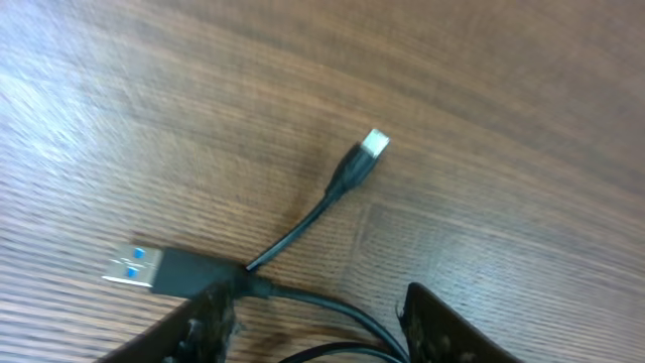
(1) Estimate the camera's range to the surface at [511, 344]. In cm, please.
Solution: Maybe 15.2 cm.
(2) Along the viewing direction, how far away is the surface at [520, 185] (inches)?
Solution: 6.1 in, roughly.
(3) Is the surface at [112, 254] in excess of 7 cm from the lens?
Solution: yep
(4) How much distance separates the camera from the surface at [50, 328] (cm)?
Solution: The surface at [50, 328] sits about 10.0 cm away.
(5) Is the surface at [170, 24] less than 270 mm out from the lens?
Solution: yep
